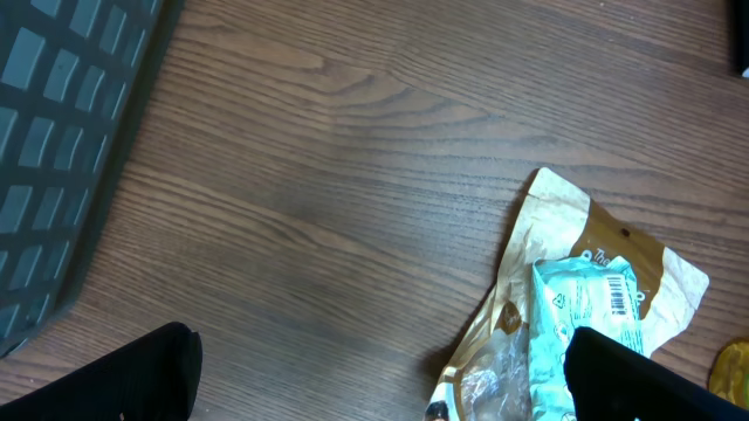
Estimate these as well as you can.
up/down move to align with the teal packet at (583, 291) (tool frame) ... down by 7.7 cm
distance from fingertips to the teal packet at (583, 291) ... 19.4 cm
